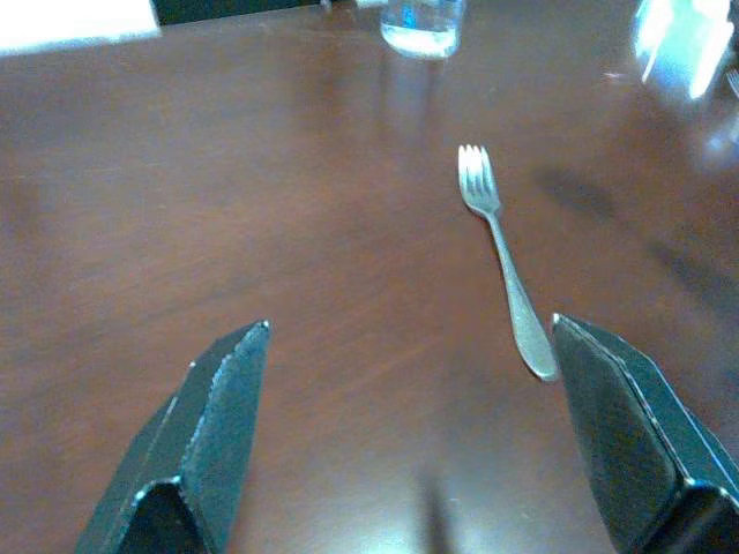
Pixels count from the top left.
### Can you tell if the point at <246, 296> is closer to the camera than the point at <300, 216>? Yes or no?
yes

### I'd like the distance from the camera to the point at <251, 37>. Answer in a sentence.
From the lens, the point at <251, 37> is about 45.1 centimeters away.

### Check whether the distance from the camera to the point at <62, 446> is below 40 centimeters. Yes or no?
yes

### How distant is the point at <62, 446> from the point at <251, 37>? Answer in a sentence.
The vector from the point at <251, 37> to the point at <62, 446> has a length of 40.3 centimeters.

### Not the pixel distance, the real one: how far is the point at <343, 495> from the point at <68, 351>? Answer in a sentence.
A straight line from the point at <343, 495> to the point at <68, 351> would be 14.6 centimeters long.

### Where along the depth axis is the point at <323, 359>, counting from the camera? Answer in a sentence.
Looking through the camera, the point at <323, 359> is about 22.4 centimeters away.

